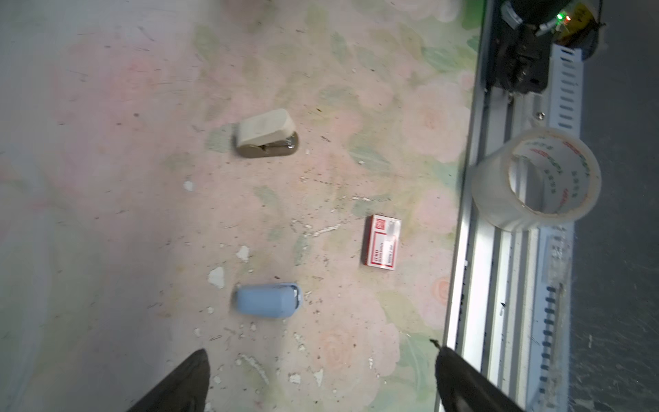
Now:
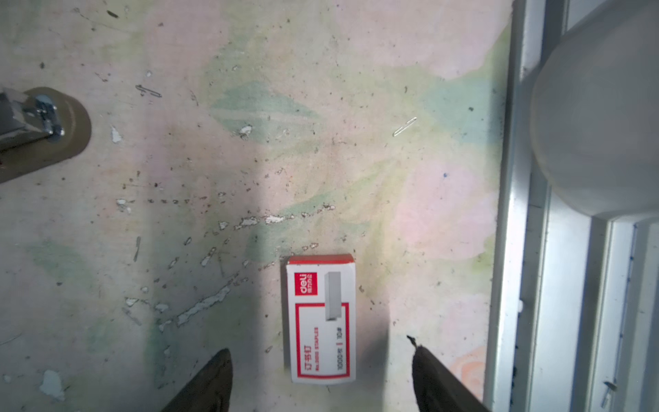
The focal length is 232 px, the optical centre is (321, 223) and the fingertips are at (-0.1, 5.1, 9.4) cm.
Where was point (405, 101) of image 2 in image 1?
[425, 166]
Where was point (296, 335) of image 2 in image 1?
[372, 245]
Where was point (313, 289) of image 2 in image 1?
[382, 227]
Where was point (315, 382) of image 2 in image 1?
[378, 267]
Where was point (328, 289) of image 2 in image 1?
[388, 228]
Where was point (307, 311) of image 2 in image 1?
[379, 235]
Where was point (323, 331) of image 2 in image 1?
[384, 245]
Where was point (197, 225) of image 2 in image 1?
[333, 194]
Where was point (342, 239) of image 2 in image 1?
[393, 214]
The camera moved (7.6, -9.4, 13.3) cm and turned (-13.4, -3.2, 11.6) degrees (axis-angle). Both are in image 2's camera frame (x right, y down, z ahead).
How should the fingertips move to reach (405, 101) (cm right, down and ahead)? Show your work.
Same point in image 1: (425, 166)
Lens distortion: small
Corrected for the turn = (425, 166) rotated by (13.4, 3.2, -11.6) degrees = (431, 77)
Disparity in x = 431 - 405 = 26 px
Pixels from centre = 431 - 321 = 110 px
Depth = (focal length × move right - pixels from centre × move ahead) / disparity = (232 × 7.6 - 110 × 13.3) / 26 = (1763.2 - 1463) / 26 = 300.2 / 26 = 11.5 cm
Right of the camera ≈ 4.2 cm
Down from the camera ≈ -5.7 cm
Offset = (right, down, depth) - fingertips = (4.2, -5.7, 11.5) - (-0.1, 5.1, 9.4) = (4.3, -10.8, 2.1) cm
Between the fingers? no
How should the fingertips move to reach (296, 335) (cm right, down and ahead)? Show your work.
Same point in image 1: (372, 245)
Lens distortion: small
Corrected for the turn = (372, 245) rotated by (13.4, 3.2, -11.6) degrees = (384, 178)
Disparity in y = 178 - 335 = -157 px
Pixels from centre = 178 - 223 = -45 px
Depth = (focal length × move down - pixels from centre × move ahead) / disparity = (232 × (-9.4) - (-45) × 13.3) / (-157) = (-2180.8 - (-598.5)) / (-157) = -1582.3 / (-157) = 10.1 cm
Right of the camera ≈ -1.1 cm
Down from the camera ≈ 4.5 cm
Offset = (right, down, depth) - fingertips = (-1.1, 4.5, 10.1) - (-0.1, 5.1, 9.4) = (-1.0, -0.6, 0.7) cm
Between the fingers? maybe
